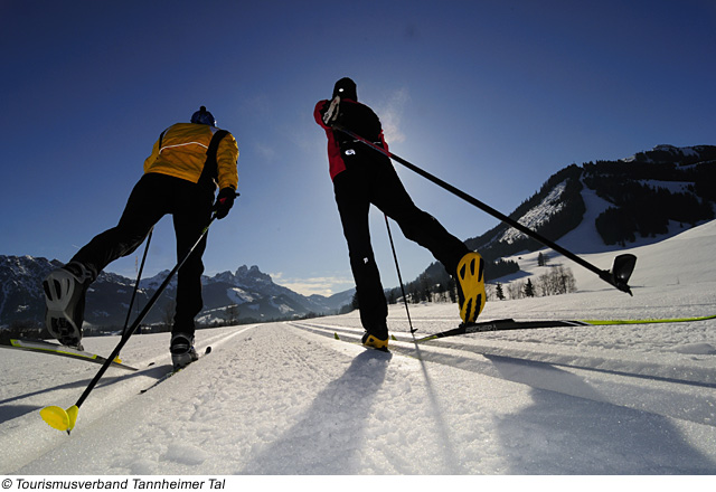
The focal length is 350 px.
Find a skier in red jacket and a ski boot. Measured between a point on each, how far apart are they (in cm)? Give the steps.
Skier in red jacket: pixel (394, 200), depth ≈ 163.7 cm
Ski boot: pixel (66, 302), depth ≈ 114.7 cm
Offset in the image plane ≈ 118.9 cm
Depth offset = 163.7 - 114.7 = 49.0 cm
Straight-line distance = √(offset in the image plane² + depth offset²) = √(118.9² + 49.0²) = 128.6 cm
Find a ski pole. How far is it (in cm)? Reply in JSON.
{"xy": [608, 276], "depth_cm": 119.7}
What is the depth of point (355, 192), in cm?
165.1
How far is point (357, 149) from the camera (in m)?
1.730
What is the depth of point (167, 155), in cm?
168.6
